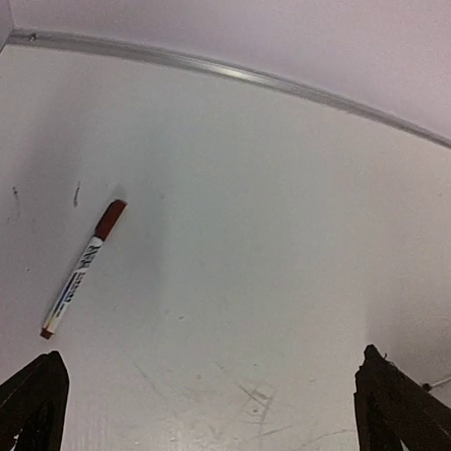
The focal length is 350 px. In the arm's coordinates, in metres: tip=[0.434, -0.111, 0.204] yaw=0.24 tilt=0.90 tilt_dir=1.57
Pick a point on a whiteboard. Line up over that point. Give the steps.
Whiteboard: pixel (293, 233)
Going straight down, the gripper lands at: (146, 356)
Gap right in the image ≈ 0.146 m
Gap up in the image ≈ 0.125 m
Image right, in the arm's axes = (cos(yaw), sin(yaw)) = (cos(0.24), sin(0.24)) = (0.971, 0.238)
Image up, in the arm's axes = (-sin(yaw), cos(yaw)) = (-0.238, 0.971)
Move = gap right × image right + gap up × image up = 0.146 × (0.971, 0.238) + 0.125 × (-0.238, 0.971) = (0.112, 0.156) m
Target = tip + move = (0.434, -0.111) + (0.112, 0.156) = (0.546, 0.045) m
Distance to move = √(0.112² + 0.156²) = 0.192 m
Lined up before the move (within 0.02 m)? 0.192 ≥ 0.02, so no
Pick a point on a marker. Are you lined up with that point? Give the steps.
Marker: pixel (114, 211)
Going straight down, the gripper lands at: (146, 356)
Gap right in the image ≈ -0.036 m
Gap up in the image ≈ 0.129 m
Image right, in the arm's axes = (cos(yaw), sin(yaw)) = (cos(0.24), sin(0.24)) = (0.971, 0.238)
Image up, in the arm's axes = (-sin(yaw), cos(yaw)) = (-0.238, 0.971)
Move = gap right × image right + gap up × image up = -0.036 × (0.971, 0.238) + 0.129 × (-0.238, 0.971) = (-0.066, 0.117) m
Target = tip + move = (0.434, -0.111) + (-0.066, 0.117) = (0.368, 0.006) m
Distance to move = √((-0.066)² + 0.117²) = 0.134 m
Lined up (within 0.02 m)? 0.134 ≥ 0.02, so no
